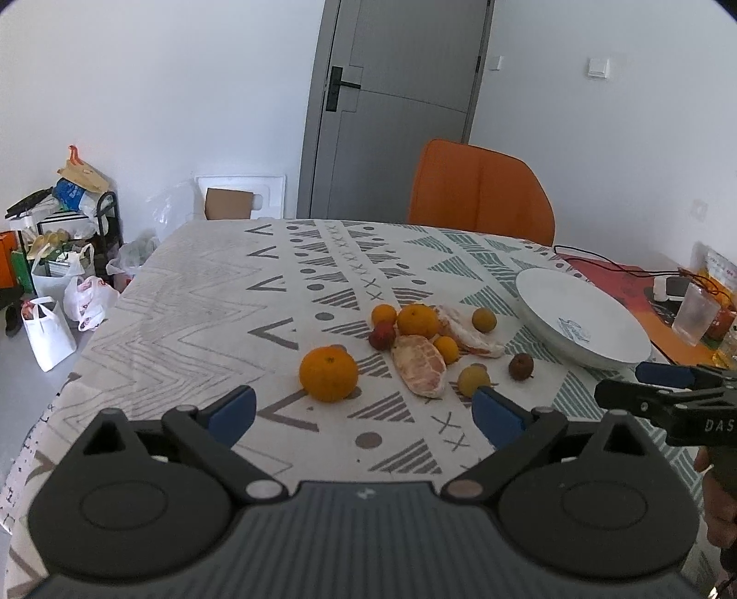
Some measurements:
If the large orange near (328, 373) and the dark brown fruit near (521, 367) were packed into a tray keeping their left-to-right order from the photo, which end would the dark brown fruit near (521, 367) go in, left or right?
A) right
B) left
A)

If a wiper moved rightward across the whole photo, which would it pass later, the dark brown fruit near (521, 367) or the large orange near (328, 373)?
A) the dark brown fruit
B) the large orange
A)

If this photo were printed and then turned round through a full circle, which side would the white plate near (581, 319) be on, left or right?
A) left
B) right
B)

